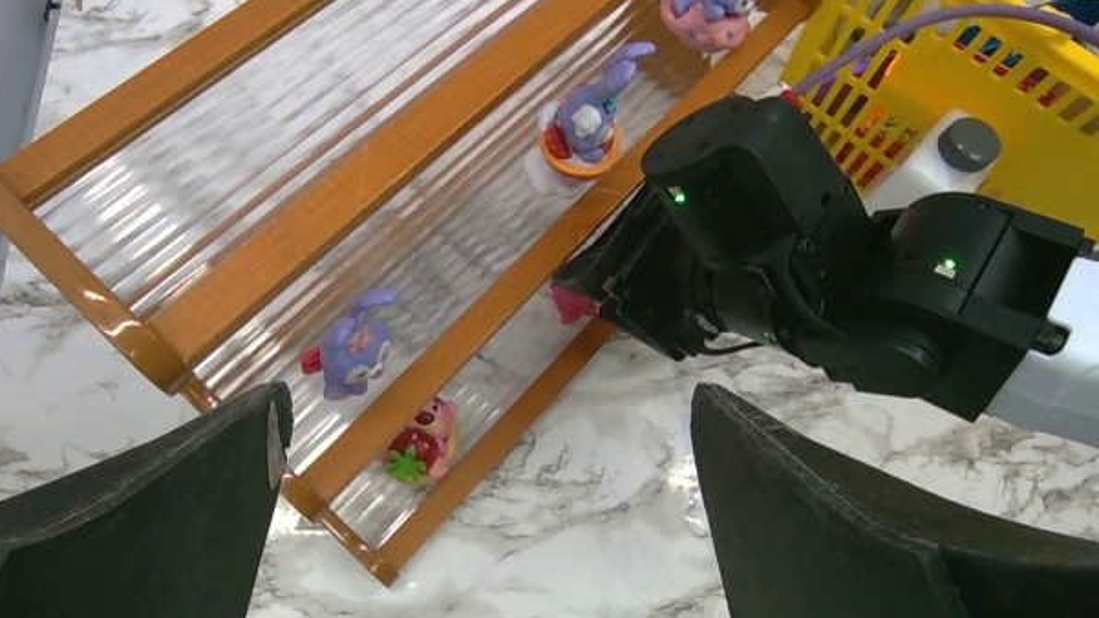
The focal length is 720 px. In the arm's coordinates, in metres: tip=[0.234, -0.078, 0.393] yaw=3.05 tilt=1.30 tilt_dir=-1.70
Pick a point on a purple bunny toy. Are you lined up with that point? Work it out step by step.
Purple bunny toy: pixel (350, 353)
Spot straight below the gripper: (441, 562)
Gap right in the picture ≈ -0.050 m
Gap up in the picture ≈ 0.073 m
Picture right, in the arm's axes = (cos(yaw), sin(yaw)) = (cos(3.05), sin(3.05)) = (-0.996, 0.091)
Picture up, in the arm's axes = (-sin(yaw), cos(yaw)) = (-0.091, -0.996)
Move = gap right × picture right + gap up × picture up = -0.050 × (-0.996, 0.091) + 0.073 × (-0.091, -0.996) = (0.043, -0.077) m
New position = tip + move = (0.234, -0.078) + (0.043, -0.077) = (0.277, -0.155) m
Distance to move = √(0.043² + (-0.077)²) = 0.088 m
Lined up (within 0.02 m)? 0.088 ≥ 0.02, so no
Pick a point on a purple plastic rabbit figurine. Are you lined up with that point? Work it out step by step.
Purple plastic rabbit figurine: pixel (584, 119)
Spot straight below the gripper: (441, 562)
Gap right in the picture ≈ 0.058 m
Gap up in the picture ≈ 0.196 m
Picture right, in the arm's axes = (cos(yaw), sin(yaw)) = (cos(3.05), sin(3.05)) = (-0.996, 0.091)
Picture up, in the arm's axes = (-sin(yaw), cos(yaw)) = (-0.091, -0.996)
Move = gap right × picture right + gap up × picture up = 0.058 × (-0.996, 0.091) + 0.196 × (-0.091, -0.996) = (-0.076, -0.190) m
New position = tip + move = (0.234, -0.078) + (-0.076, -0.190) = (0.158, -0.268) m
Distance to move = √((-0.076)² + (-0.190)²) = 0.205 m
Lined up (within 0.02 m)? 0.205 ≥ 0.02, so no
